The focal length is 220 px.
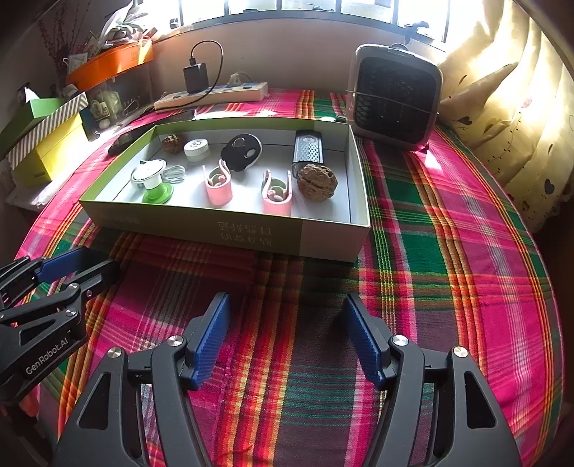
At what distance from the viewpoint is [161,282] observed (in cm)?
13.2

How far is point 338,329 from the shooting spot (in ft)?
0.380

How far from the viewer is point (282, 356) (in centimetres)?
10.7

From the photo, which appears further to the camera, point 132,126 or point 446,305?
point 132,126

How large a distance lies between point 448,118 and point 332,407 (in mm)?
590

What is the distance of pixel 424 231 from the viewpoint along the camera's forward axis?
160mm

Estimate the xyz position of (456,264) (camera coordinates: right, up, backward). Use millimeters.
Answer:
(140, -19, -140)

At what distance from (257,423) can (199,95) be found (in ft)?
1.660

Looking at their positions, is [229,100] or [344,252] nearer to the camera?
[344,252]

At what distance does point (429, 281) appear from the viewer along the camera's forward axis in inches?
5.21

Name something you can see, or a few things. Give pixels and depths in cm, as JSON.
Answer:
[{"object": "dark fan heater", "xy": [395, 101], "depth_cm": 19.7}, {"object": "shallow green cardboard box", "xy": [222, 228], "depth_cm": 13.3}]

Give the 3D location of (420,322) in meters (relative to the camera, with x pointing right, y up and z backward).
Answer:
(0.086, -0.052, -0.114)

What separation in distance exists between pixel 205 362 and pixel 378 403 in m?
0.092

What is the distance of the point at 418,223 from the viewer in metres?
0.166

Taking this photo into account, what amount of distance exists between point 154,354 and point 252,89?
0.437 meters

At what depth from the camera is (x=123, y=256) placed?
0.144 metres

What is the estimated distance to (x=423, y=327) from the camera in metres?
0.112

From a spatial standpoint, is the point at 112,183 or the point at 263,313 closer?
the point at 263,313
